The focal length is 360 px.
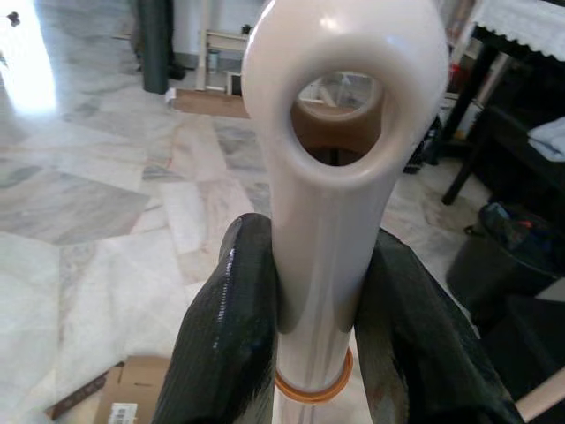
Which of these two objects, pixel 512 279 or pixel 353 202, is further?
pixel 512 279

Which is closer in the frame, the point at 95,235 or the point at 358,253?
the point at 358,253

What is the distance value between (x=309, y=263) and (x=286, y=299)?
14 millimetres

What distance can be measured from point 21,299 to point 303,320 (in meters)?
1.064

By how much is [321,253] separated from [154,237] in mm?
1132

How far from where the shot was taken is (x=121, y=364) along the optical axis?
79.8cm

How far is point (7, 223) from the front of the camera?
41.26 inches

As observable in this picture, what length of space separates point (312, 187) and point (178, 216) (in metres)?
1.201

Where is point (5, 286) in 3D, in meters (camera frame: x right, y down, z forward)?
(-0.710, 0.193, 0.907)

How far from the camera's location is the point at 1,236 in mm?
1013

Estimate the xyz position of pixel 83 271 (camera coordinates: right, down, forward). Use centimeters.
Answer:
(-55.4, 16.7, 97.8)

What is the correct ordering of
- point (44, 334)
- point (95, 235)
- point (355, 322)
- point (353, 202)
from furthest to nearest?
point (95, 235)
point (44, 334)
point (355, 322)
point (353, 202)

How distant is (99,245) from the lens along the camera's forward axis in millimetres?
1053

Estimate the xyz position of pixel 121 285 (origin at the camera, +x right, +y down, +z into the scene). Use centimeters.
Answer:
(-44.6, 20.4, 97.0)

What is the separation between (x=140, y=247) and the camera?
42.39 inches

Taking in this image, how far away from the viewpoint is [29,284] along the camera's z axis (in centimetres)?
92.1

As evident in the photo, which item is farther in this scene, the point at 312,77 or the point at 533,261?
the point at 533,261

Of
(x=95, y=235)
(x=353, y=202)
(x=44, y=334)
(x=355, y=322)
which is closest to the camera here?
(x=353, y=202)

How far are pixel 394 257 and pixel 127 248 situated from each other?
43.70 inches

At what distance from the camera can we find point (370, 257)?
7.4cm

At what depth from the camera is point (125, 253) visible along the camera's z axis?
3.443ft

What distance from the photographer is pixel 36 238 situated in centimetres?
102.7

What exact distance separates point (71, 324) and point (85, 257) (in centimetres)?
20.9
